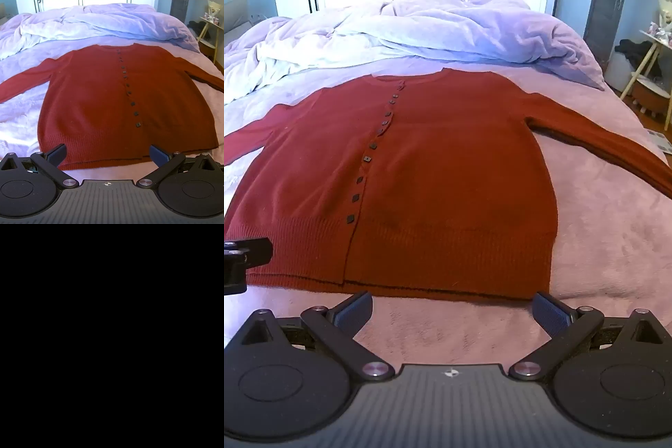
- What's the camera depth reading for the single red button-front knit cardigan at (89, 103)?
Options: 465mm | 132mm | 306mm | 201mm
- 306mm
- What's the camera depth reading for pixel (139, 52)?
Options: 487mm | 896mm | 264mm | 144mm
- 487mm
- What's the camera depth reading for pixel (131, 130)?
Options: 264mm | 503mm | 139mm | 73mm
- 264mm
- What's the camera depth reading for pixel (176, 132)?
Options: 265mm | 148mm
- 265mm
